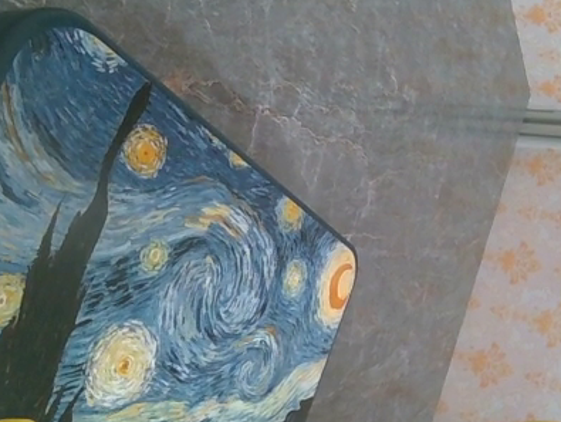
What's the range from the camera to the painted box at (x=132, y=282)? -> Roughly 139 millimetres from the viewpoint.
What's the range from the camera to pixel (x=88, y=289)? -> Roughly 128 millimetres from the viewpoint.
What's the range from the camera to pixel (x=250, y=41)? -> Roughly 276 millimetres from the viewpoint.
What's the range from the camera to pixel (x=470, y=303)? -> Roughly 749 millimetres from the viewpoint.
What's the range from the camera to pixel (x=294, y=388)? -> Roughly 215 millimetres from the viewpoint.
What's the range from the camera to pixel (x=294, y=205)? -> Roughly 192 millimetres from the viewpoint.
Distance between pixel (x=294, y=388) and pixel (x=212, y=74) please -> They're about 143 millimetres apart.
